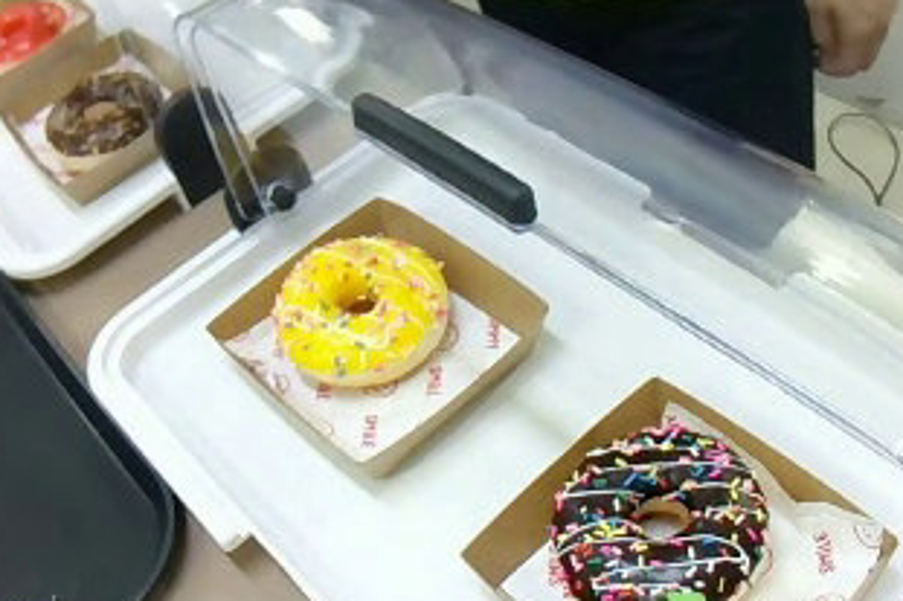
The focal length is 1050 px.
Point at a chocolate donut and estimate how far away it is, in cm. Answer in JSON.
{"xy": [677, 474], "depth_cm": 43.7}
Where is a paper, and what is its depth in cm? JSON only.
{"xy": [361, 422], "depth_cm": 53.1}
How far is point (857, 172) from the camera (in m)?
1.803
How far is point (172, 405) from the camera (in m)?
0.564
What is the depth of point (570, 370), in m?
0.533
